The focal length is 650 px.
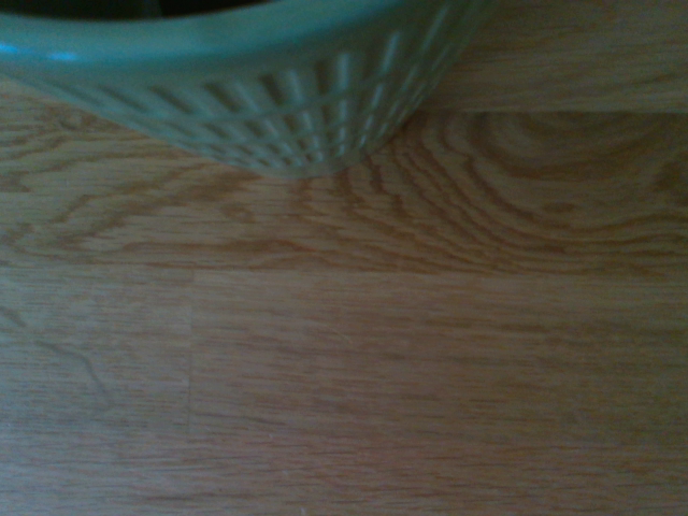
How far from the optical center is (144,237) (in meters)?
0.214

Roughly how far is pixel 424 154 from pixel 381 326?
5.6cm

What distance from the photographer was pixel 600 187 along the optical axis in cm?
20.4

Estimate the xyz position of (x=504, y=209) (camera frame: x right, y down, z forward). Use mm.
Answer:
(51, -16, 205)

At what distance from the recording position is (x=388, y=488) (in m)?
0.206

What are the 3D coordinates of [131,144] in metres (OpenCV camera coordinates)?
(-0.069, -0.038, 0.214)

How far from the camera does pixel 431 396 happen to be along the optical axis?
8.08 inches

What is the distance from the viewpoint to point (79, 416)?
0.700 feet

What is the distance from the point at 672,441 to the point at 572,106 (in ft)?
0.353

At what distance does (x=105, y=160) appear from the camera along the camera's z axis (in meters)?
0.215

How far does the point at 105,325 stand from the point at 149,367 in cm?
2.0

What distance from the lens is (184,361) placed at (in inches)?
8.34

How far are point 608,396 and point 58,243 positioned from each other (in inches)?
7.17

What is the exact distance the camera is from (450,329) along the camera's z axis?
0.673 feet

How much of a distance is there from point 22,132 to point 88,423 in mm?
98

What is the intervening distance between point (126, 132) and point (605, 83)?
0.153m

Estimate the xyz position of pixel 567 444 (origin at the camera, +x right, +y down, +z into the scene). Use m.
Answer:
(0.069, 0.057, 0.203)

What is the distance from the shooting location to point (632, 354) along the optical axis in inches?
7.99
